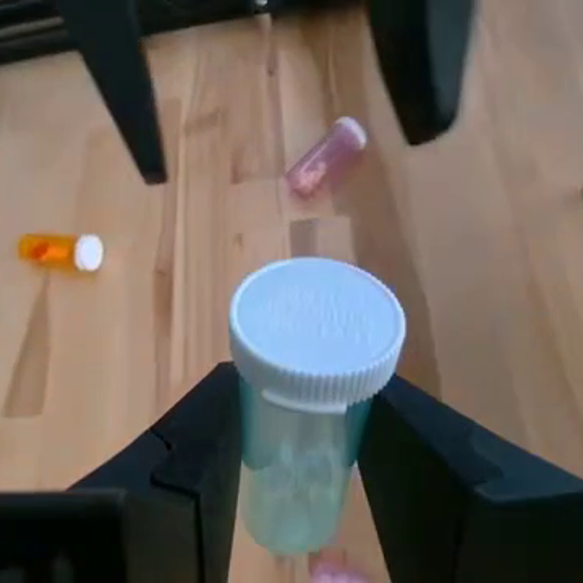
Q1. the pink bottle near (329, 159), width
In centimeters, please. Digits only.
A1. 3.0

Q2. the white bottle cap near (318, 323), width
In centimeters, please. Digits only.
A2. 2.7

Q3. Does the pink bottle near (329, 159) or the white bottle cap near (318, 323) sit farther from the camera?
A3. pink bottle

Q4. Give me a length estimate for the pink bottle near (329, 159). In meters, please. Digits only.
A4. 0.066

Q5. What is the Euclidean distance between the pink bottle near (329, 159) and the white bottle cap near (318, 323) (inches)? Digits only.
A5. 13.1

